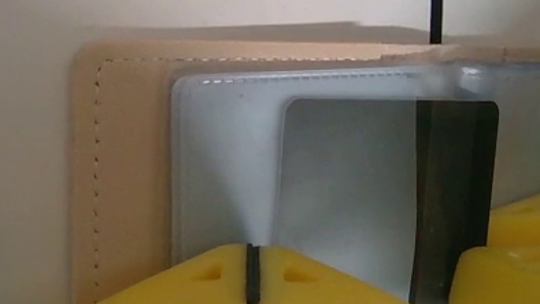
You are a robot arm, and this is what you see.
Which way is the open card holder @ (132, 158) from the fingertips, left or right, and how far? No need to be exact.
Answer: Left: 2 cm.
